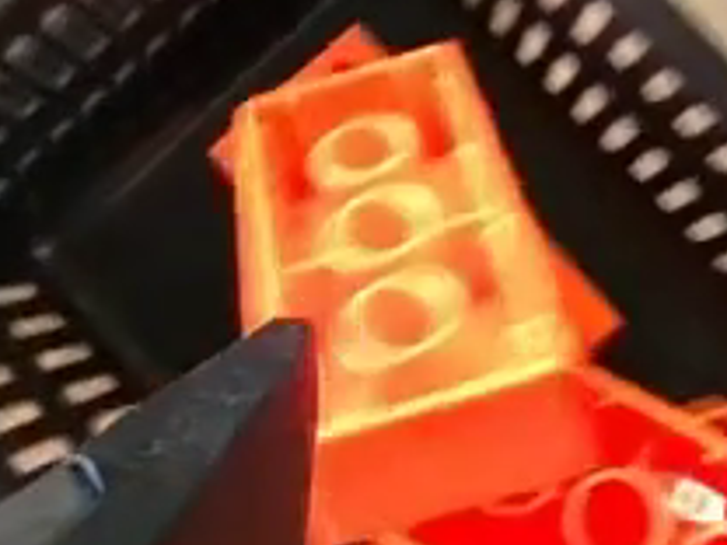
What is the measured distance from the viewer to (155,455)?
78mm

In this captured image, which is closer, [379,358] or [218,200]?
[379,358]

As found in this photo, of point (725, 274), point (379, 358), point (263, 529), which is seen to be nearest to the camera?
point (263, 529)

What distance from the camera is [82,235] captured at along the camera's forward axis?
0.205 m

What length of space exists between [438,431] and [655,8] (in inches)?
2.41

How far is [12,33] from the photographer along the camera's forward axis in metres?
0.162

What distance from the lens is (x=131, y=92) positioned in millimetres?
191

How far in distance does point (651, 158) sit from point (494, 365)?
2.19 inches

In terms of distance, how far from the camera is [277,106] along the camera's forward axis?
0.540 ft

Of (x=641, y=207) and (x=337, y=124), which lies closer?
(x=337, y=124)

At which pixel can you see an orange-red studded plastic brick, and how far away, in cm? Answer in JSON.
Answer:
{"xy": [389, 274], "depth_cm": 14.6}

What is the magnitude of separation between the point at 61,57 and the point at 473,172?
0.067 m

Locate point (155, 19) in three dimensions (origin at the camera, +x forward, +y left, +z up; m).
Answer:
(0.180, 0.033, 0.040)

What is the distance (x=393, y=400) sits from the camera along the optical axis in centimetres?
13.9

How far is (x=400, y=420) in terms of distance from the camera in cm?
13.8

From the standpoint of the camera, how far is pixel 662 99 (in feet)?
0.513

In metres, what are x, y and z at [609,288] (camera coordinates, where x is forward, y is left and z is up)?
(0.193, -0.042, -0.003)
